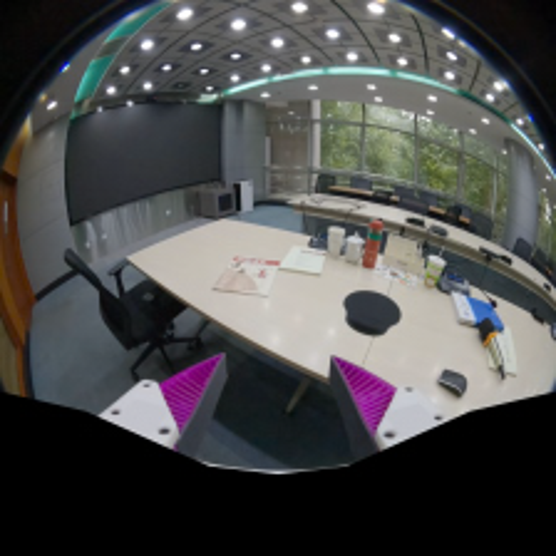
**Do you see a white sheet anywhere? Answer yes or no.**
Yes.

**Is pixel <224, 214> farther from the camera than pixel <321, 244>, or is it the other way around? Answer in a sentence.**
Pixel <224, 214>, it's more distant.

**Do you have the long pale table in sight? Answer yes or no.**
Yes.

**I'd like the distance from the camera to pixel <214, 160>. Answer in a sentence.**
It's roughly 4.340 m from the lens.

**Find a black chair. Give the pixel, then the depth in m.**
<112, 299>, 0.906 m

